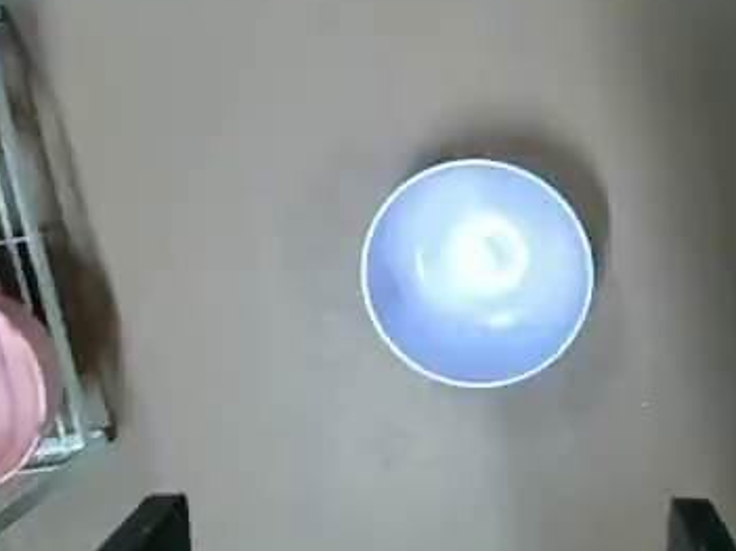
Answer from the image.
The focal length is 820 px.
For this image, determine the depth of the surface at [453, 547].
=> 56.3 centimeters.
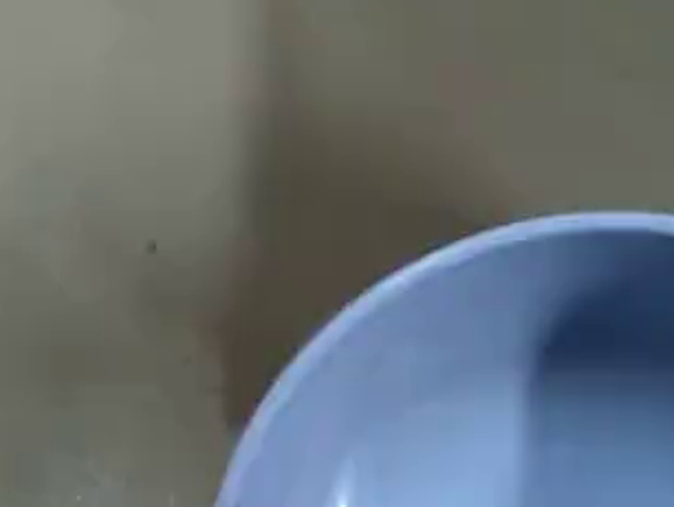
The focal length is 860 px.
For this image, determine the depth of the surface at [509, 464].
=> 17.8 centimeters.
